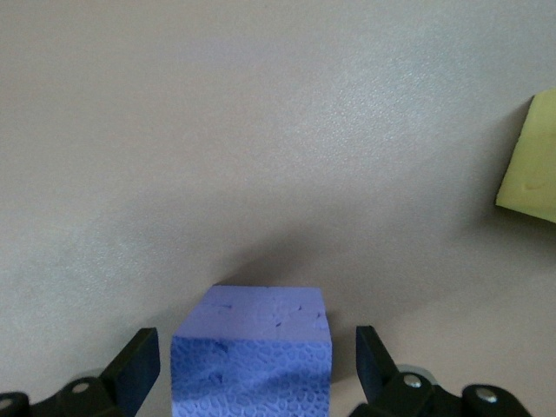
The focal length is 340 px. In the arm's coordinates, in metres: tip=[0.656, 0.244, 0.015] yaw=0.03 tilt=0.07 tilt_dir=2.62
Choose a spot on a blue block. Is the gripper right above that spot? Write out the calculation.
Blue block: at (252, 349)
Spot straight below the gripper: (257, 332)
Offset right in the image ≈ 0.003 m
Offset up in the image ≈ 0.013 m, after correcting for the viewing angle (in raw pixels, the point is below the landing spot)
Image right, in the arm's axes = (cos(yaw), sin(yaw)) = (cos(0.03), sin(0.03)) = (1.000, 0.030)
Image up, in the arm's axes = (-sin(yaw), cos(yaw)) = (-0.030, 1.000)
Move = offset right × image right + offset up × image up = 0.003 × (1.000, 0.030) + 0.013 × (-0.030, 1.000) = (0.003, 0.013) m
Goal = tip + move = (0.656, 0.244) + (0.003, 0.013) = (0.659, 0.257) m
Distance to move = √(0.003² + 0.013²) = 0.013 m
Lined up (within 0.02 m)? 0.013 < 0.02, so yes
